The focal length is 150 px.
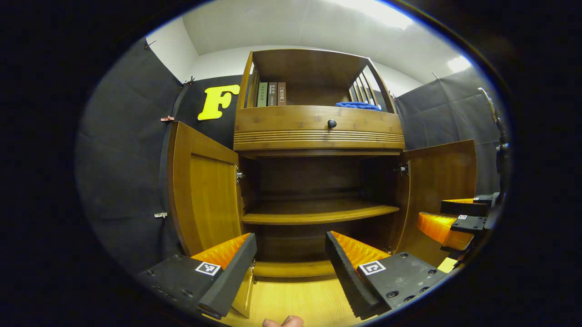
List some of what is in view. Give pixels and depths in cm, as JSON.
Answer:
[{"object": "wooden shoe cabinet", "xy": [318, 131], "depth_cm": 40.7}, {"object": "blue cloth", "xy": [358, 105], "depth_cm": 49.7}, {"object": "bare shelf", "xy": [318, 212], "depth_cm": 47.5}]

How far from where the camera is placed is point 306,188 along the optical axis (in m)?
0.779

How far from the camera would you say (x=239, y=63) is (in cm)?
95.3

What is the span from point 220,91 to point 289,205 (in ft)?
3.324

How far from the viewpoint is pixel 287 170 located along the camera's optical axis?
785 millimetres

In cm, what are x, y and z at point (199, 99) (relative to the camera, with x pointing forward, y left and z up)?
(82.5, 67.4, 56.2)

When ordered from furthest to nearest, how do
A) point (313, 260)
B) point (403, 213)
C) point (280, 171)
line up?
point (280, 171)
point (313, 260)
point (403, 213)

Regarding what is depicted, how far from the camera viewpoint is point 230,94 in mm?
875

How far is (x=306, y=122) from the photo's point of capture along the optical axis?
41.1 centimetres

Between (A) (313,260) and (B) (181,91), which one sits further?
(B) (181,91)

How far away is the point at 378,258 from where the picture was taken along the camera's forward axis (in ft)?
0.238

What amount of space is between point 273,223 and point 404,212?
1.456 feet

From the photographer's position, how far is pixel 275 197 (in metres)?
0.766

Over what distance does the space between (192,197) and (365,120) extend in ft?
1.640

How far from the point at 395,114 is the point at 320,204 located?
1.711 ft

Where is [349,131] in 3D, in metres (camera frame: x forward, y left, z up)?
(0.405, -0.180, 0.118)

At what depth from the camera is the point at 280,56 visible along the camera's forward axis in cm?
52.3

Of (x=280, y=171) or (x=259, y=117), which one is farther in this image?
(x=280, y=171)
